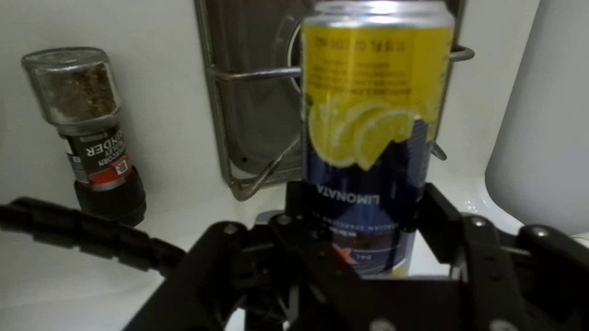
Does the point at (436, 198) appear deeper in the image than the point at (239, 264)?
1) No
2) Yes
2
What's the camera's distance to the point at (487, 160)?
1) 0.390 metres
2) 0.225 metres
1
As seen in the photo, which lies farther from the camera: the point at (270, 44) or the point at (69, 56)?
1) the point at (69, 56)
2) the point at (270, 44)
2
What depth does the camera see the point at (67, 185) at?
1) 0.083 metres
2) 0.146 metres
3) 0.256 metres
3
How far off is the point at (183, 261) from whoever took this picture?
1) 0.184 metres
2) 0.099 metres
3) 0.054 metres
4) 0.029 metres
2
